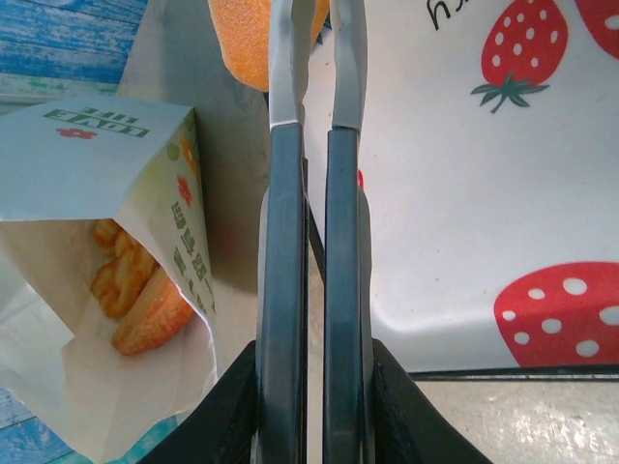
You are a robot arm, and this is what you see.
the loaf @ (247, 43) camera range = 18.5 centimetres
the strawberry-printed tray @ (465, 175)/the open bag @ (107, 164) farther from lens = the open bag
spatial distance the loaf @ (247, 43) to the open bag @ (107, 164) = 13.1 centimetres
